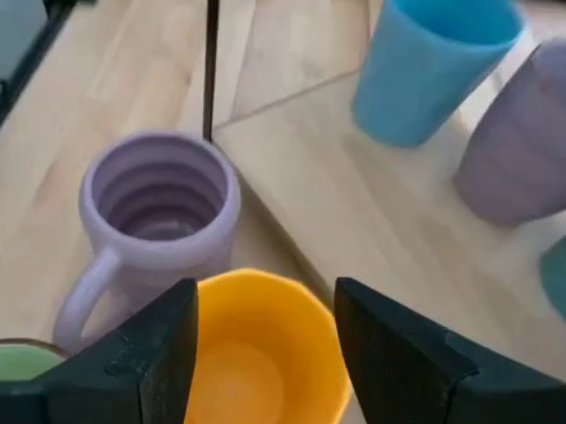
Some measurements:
Query: A person faces the camera. To push the orange mug at pixel column 254, row 362 toward the ribbed purple mug at pixel column 161, row 201, which way should they slide it, their left or right?
Result: right
Query: If this image were projected onto a thin screen and watched from behind the screen, would the orange mug at pixel column 254, row 362 appear to the right or left of the ribbed purple mug at pixel column 161, row 201?
Result: left
